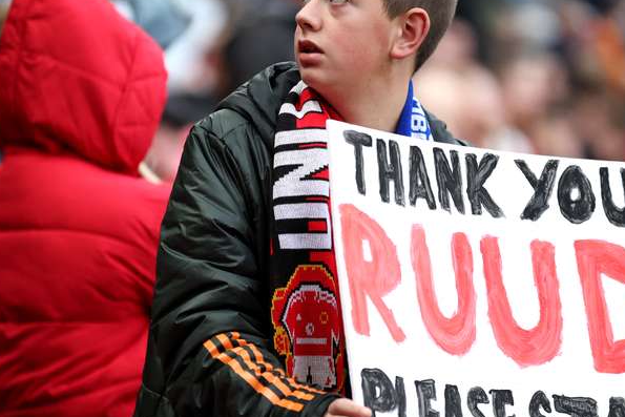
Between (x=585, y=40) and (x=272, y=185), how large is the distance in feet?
61.5

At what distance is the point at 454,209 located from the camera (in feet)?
14.2

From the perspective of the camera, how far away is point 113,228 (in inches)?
214

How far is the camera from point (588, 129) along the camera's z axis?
19.9 m

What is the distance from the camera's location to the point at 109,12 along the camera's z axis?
5.71 m

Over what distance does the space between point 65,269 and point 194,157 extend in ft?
3.39

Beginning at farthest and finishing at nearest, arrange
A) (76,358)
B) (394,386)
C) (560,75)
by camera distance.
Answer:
1. (560,75)
2. (76,358)
3. (394,386)

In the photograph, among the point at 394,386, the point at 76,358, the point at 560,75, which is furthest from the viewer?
the point at 560,75

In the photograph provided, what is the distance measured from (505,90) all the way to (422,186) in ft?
45.0

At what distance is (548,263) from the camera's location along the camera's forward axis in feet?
14.5

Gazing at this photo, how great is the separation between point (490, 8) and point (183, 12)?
12.6 m

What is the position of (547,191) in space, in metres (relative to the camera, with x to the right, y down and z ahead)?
(0.35, -0.03, 4.49)

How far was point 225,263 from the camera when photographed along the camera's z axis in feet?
13.9

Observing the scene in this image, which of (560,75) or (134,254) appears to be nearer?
(134,254)

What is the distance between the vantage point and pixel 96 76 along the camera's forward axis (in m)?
5.55

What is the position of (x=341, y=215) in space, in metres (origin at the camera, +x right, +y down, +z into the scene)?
(0.04, 0.01, 3.99)

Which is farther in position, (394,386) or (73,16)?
(73,16)

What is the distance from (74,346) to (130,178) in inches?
16.9

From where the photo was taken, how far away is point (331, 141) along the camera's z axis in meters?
4.03

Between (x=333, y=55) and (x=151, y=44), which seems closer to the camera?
(x=333, y=55)

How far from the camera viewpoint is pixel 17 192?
5.55m

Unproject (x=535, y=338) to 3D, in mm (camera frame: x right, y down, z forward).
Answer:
(319, 186, 4267)

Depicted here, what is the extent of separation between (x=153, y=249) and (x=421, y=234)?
1.34 metres
